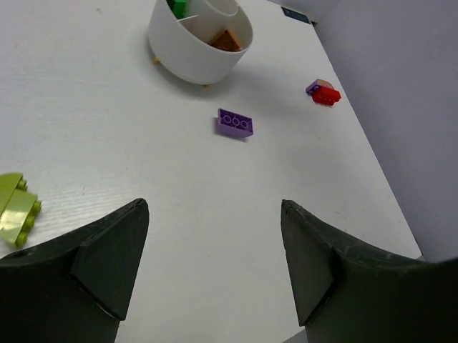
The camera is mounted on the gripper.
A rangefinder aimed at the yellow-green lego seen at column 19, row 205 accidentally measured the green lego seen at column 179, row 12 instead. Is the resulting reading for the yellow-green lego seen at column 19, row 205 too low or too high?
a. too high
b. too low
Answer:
a
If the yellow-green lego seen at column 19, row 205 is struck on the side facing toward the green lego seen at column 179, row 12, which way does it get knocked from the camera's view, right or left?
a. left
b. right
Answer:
a
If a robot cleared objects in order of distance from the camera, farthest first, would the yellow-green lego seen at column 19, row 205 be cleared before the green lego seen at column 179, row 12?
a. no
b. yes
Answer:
a
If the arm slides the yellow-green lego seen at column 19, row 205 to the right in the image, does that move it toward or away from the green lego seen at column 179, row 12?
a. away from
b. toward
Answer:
b
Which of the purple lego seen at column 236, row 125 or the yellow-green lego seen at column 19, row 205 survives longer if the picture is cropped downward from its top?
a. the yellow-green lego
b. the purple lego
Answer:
a
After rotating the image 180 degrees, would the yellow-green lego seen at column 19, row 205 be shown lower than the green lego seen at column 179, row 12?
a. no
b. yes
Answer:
a
